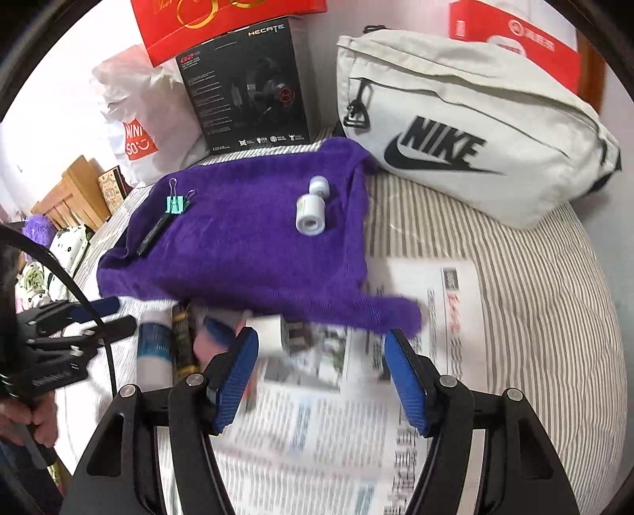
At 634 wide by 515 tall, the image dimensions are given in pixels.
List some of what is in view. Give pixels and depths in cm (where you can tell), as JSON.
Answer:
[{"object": "white capped bottle", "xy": [311, 214], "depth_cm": 22.8}, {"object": "striped sheet", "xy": [534, 317]}, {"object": "black headset box", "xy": [253, 91], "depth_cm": 30.5}, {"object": "purple towel", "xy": [246, 246], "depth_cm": 25.2}, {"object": "white block", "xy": [267, 337], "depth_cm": 16.9}, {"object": "black stick", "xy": [152, 234], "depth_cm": 28.1}]

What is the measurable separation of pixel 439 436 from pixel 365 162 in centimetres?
27.7

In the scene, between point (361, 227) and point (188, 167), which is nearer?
point (361, 227)

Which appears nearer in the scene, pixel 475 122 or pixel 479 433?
pixel 479 433

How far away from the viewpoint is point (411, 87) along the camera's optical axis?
0.201 meters

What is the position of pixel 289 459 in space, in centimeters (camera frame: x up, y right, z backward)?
(-13.2, -2.3, -13.1)

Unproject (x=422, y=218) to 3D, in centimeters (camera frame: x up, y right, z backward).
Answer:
(5.7, 11.1, -25.0)

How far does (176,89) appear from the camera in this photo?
29.9cm

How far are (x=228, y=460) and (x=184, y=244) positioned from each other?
245 mm

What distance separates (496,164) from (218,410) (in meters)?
0.289

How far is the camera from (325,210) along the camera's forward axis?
264 millimetres

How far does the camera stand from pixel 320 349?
0.184 metres

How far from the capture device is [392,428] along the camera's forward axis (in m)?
0.137

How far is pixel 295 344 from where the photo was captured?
19.0cm

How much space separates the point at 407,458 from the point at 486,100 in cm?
32.6

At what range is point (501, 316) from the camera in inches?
6.77

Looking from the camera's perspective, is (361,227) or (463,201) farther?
(463,201)

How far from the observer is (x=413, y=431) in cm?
13.3
